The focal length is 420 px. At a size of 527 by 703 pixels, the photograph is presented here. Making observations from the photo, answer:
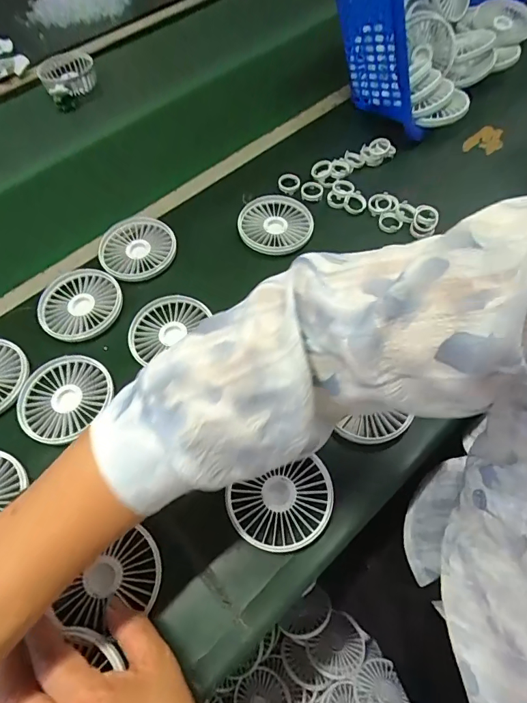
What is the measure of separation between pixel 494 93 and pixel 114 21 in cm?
66.2

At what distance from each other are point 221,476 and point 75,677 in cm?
16.1

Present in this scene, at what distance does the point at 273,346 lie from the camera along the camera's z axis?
23.0cm

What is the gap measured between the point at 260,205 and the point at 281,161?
0.157 meters

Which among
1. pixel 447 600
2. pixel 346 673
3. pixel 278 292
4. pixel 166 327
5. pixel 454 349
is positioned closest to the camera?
pixel 454 349

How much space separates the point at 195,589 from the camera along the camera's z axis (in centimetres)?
33.3

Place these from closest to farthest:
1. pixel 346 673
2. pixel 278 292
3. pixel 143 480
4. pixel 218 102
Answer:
1. pixel 143 480
2. pixel 278 292
3. pixel 346 673
4. pixel 218 102

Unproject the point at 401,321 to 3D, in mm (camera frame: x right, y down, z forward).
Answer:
(66, -14, 201)

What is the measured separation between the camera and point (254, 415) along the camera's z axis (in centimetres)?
23.1

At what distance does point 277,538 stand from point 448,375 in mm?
220

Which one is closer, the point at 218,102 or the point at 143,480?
the point at 143,480

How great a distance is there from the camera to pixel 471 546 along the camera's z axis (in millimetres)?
294

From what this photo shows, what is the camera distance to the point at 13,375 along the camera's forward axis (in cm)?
41.6

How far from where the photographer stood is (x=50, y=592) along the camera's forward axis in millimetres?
221

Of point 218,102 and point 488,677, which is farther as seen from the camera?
point 218,102

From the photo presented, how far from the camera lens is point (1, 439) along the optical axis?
0.388 metres

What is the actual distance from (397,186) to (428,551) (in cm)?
49.7

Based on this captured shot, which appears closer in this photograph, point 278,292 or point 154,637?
point 278,292

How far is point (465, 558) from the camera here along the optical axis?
28.8 cm

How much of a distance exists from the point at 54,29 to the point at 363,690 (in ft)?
3.719

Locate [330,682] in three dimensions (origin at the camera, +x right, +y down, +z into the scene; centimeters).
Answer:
(9.7, 48.3, 61.6)

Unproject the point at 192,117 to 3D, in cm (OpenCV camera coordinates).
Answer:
(-14.1, -46.2, 83.2)

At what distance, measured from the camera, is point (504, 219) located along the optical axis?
196 mm
